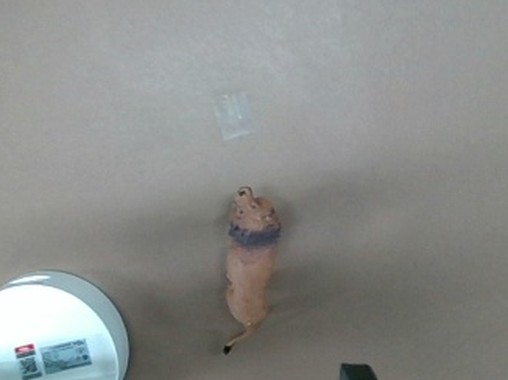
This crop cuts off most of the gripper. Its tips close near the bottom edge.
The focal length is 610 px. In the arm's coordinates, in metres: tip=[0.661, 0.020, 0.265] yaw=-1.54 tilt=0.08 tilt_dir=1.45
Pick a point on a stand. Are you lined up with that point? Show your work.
Stand: at (39, 358)
Going straight down, the gripper lands at: (216, 206)
Gap right in the picture ≈ -0.125 m
Gap up in the picture ≈ -0.102 m
Picture right, in the arm's axes = (cos(yaw), sin(yaw)) = (cos(-1.54), sin(-1.54)) = (0.031, -1.000)
Picture up, in the arm's axes = (-sin(yaw), cos(yaw)) = (1.000, 0.031)
Move = gap right * picture right + gap up * picture up = -0.125 * (0.031, -1.000) + (-0.102) * (1.000, 0.031) = (-0.106, 0.122) m
Target = tip + move = (0.661, 0.020) + (-0.106, 0.122) = (0.555, 0.142) m
Length of the move = sqrt((-0.106)^2 + 0.122^2) = 0.162 m
Lined up (within 0.02 m)? 0.162 >= 0.02, so no
